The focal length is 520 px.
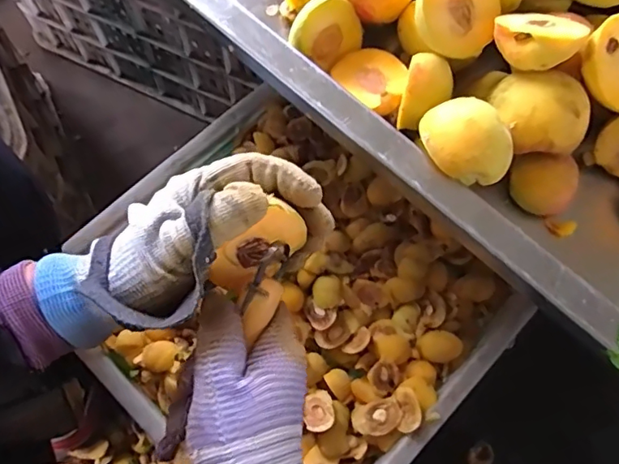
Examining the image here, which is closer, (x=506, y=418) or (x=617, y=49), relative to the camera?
(x=617, y=49)

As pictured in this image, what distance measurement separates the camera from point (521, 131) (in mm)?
362

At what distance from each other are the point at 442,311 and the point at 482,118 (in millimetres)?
222

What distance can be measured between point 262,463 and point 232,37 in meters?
0.283

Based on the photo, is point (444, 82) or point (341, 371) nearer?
point (444, 82)

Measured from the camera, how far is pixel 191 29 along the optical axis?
2.260 ft

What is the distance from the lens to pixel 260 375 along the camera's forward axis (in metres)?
0.273

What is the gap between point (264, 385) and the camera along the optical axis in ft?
0.885

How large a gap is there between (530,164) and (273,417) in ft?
0.842

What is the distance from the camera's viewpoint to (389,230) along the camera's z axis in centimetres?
54.7

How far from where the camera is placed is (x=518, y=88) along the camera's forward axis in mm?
368

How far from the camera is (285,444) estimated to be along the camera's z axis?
10.44 inches

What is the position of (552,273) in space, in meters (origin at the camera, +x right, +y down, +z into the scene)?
(0.152, 0.026, 0.327)

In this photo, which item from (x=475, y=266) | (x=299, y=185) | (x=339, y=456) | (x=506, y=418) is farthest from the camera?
(x=506, y=418)

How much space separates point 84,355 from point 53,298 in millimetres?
196

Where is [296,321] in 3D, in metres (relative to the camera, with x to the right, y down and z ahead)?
(-0.012, 0.085, 0.494)

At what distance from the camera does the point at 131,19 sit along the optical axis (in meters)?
0.701

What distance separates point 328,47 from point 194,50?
0.362 metres

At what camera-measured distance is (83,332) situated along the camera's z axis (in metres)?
0.307

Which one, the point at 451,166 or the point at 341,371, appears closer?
the point at 451,166

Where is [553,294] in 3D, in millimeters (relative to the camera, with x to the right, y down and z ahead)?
(151, 38, 323)

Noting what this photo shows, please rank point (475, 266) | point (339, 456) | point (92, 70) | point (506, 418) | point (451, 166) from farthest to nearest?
point (92, 70)
point (506, 418)
point (475, 266)
point (339, 456)
point (451, 166)

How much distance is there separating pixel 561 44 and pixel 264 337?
0.268 m
